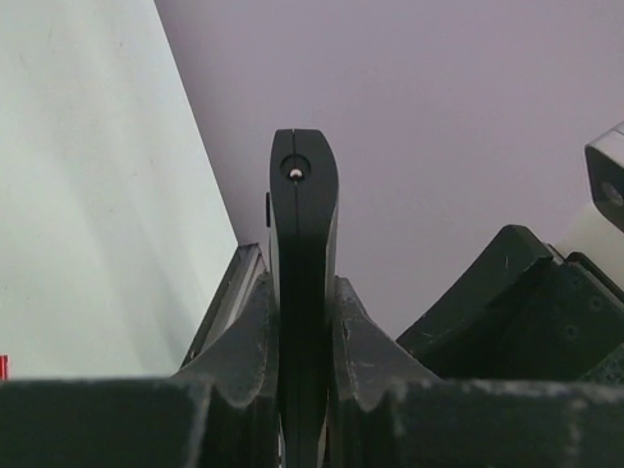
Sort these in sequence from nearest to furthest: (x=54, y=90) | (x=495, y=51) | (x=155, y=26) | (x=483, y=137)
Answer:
(x=54, y=90)
(x=155, y=26)
(x=495, y=51)
(x=483, y=137)

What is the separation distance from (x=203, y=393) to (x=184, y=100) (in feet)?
2.055

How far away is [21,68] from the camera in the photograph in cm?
33.0

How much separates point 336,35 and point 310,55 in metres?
0.044

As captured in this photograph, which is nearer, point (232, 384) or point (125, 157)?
point (232, 384)

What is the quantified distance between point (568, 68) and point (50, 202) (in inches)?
24.29

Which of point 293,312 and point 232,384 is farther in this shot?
point 293,312

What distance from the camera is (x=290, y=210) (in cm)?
9.4

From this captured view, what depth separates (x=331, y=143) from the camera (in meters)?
0.703

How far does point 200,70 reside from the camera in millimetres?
671

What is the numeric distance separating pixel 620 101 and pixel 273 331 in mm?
710

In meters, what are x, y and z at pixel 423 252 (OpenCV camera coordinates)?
(0.172, 0.028, 0.767)

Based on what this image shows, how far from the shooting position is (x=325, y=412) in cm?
10.9

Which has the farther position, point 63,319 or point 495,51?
point 495,51

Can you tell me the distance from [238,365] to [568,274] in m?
0.151

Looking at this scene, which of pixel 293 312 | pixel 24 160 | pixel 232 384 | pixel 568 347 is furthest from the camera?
pixel 24 160

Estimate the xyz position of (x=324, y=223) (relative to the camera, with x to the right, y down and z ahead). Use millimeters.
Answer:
(2, -2, 94)

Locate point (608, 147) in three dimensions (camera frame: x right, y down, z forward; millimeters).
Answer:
(98, -29, 162)

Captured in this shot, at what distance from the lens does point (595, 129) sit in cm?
66.3

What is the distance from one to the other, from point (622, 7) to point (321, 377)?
2.250ft

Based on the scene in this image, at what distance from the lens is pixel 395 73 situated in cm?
65.4

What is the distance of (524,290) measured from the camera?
0.652ft

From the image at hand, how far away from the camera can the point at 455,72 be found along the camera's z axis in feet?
2.116
